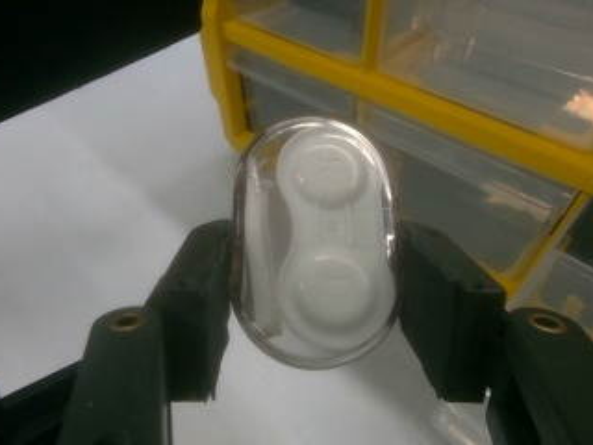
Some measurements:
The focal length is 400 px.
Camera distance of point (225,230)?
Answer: Roughly 0.083 meters
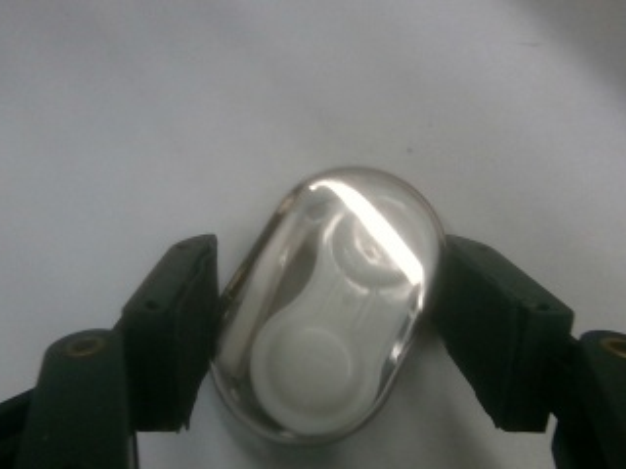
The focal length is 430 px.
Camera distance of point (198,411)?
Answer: Roughly 0.101 meters
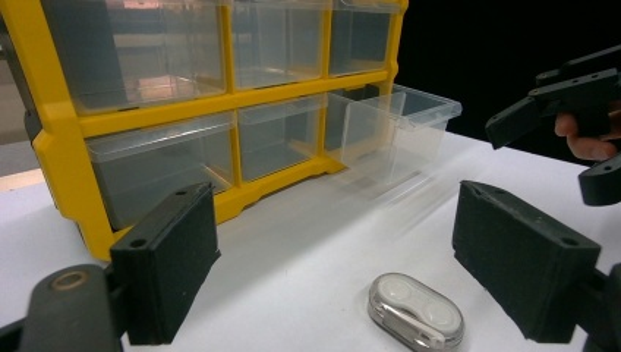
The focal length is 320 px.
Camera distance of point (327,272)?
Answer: Roughly 0.261 meters
